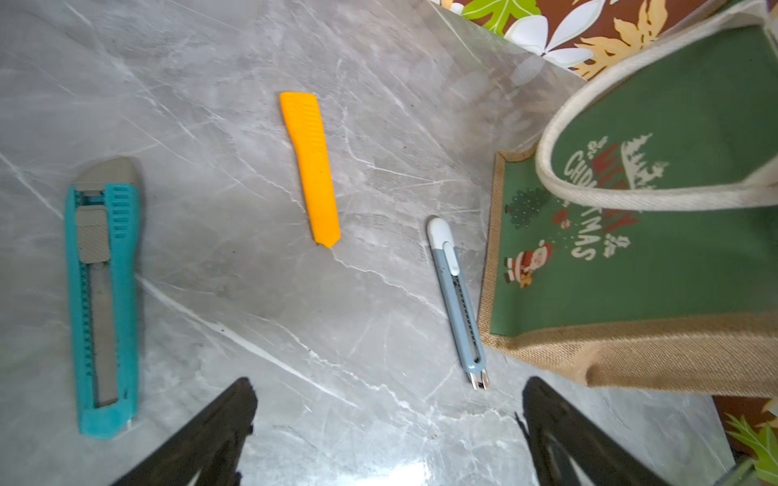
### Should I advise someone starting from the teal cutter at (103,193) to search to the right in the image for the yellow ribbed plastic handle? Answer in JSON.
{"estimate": "yes"}

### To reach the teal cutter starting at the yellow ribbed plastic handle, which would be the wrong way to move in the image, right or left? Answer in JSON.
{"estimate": "right"}

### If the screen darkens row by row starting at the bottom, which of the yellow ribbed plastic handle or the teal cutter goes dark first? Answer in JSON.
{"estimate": "the teal cutter"}

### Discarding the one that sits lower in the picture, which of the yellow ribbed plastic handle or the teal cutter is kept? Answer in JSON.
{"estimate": "the yellow ribbed plastic handle"}

